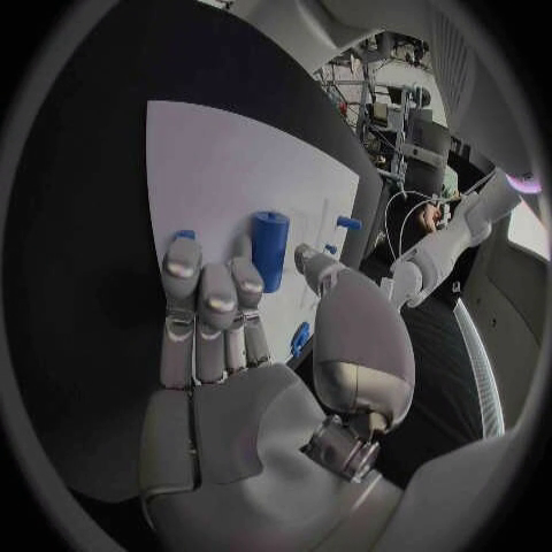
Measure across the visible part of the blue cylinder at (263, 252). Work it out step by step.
Physical span: about 3.0 cm
Opposite edges: (252, 252), (285, 252)
Apparent span = 285 - 252 = 33 px
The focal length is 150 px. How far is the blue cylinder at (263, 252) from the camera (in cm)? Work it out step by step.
Distance from the camera = focal length * physical span / apparent span = 150 * 3.0 / 33 = 13.6 cm
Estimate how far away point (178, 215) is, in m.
0.10
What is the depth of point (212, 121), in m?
0.08
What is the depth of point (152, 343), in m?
0.11
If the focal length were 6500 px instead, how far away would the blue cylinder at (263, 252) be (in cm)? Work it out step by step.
Distance from the camera = focal length * physical span / apparent span = 6500 * 3.0 / 33 = 590.9 cm
